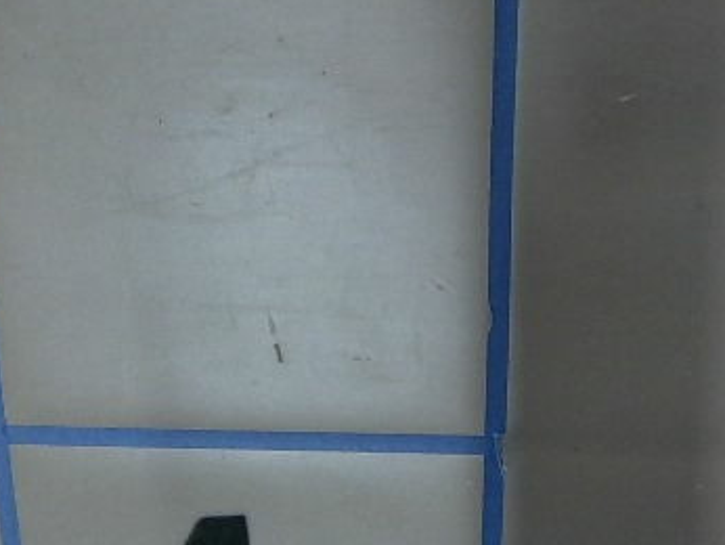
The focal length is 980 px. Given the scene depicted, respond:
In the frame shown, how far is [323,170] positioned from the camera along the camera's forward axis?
427 mm

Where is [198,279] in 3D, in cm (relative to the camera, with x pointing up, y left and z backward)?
(-0.3, 7.3, -44.9)

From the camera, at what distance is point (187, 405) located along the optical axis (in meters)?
0.470

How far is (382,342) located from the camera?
44.8cm

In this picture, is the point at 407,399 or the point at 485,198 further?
the point at 407,399

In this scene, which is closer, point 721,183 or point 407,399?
point 721,183

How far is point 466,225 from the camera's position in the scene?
1.399 ft

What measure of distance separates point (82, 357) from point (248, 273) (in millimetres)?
89

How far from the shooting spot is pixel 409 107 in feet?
1.357

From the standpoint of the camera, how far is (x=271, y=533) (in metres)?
0.486

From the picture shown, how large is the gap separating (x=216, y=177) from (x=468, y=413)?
15.6 cm

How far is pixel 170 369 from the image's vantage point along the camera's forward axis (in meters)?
0.465

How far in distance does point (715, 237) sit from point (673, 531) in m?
0.146

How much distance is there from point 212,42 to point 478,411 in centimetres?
20.2

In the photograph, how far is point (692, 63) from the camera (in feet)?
1.290

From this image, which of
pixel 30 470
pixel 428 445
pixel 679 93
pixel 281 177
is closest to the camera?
pixel 679 93

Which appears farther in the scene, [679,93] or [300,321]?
[300,321]

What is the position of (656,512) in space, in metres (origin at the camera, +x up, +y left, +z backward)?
(-0.114, -0.139, -0.460)

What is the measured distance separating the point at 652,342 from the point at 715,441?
58 mm

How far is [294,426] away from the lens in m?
0.467

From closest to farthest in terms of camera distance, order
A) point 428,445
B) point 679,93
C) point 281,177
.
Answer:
point 679,93, point 281,177, point 428,445

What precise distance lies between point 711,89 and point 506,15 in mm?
91

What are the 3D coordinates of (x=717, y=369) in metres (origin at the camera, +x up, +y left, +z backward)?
(-0.044, -0.160, -0.434)
